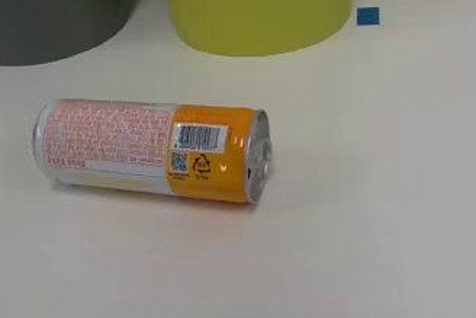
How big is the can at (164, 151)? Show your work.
True size ~ 13.9 cm
Opposite edges: (34, 145), (271, 156)
Size in pixels = sqrt((271 - 34)**2 + (156 - 145)**2) = 237 px
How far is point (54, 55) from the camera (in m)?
0.52
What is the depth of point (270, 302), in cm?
27.2
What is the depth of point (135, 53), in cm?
51.0
